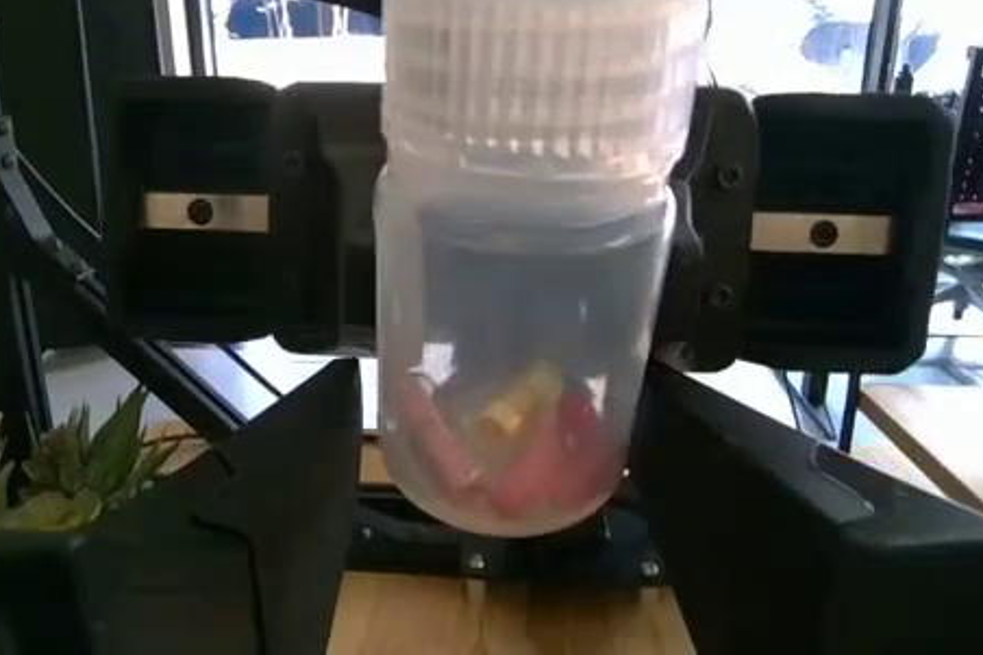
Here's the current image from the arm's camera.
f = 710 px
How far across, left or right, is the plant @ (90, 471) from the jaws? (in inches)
Left by 8.6 inches.
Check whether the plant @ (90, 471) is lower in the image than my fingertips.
Yes.
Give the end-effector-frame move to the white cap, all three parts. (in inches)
Right by 0.0 inches, then up by 2.0 inches, then back by 0.8 inches.
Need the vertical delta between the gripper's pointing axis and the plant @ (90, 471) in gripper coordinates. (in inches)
Down by 8.3 inches.
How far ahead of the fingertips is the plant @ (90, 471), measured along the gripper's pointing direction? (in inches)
Around 10.0 inches.
